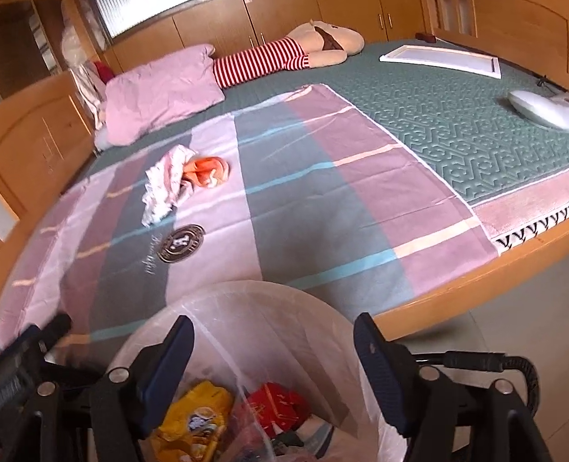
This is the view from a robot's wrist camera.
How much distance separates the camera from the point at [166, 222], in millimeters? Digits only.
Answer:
453
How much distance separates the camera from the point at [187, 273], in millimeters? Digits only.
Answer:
354
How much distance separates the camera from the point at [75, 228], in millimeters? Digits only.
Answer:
561
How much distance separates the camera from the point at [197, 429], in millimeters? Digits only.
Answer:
204
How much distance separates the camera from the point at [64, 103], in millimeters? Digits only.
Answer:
817
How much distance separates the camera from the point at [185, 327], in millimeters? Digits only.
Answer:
102
